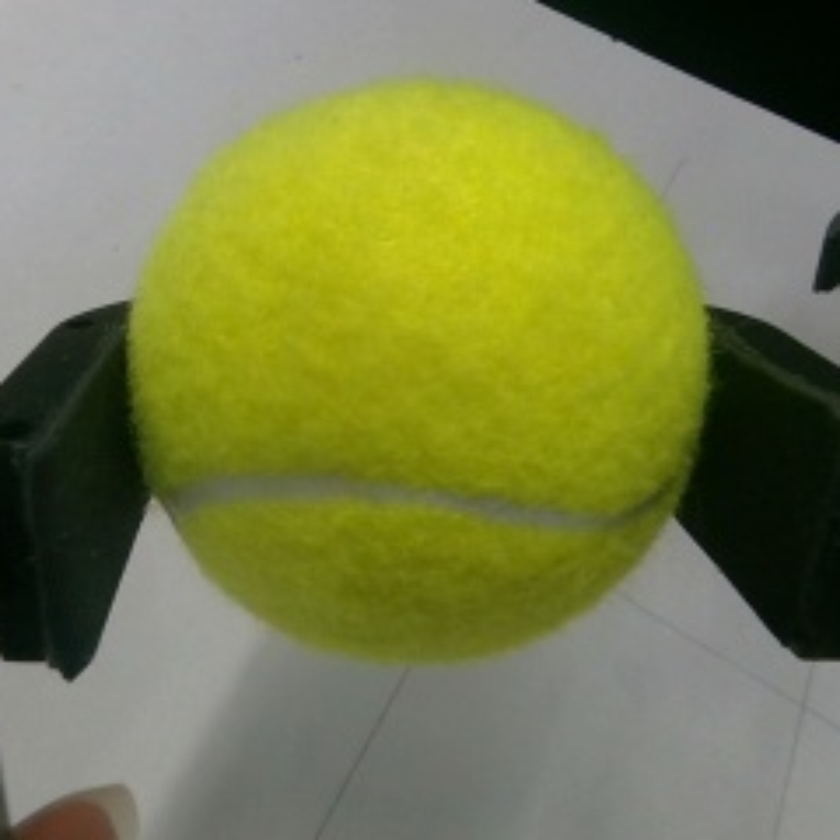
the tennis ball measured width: 66 millimeters
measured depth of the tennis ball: 73 millimeters
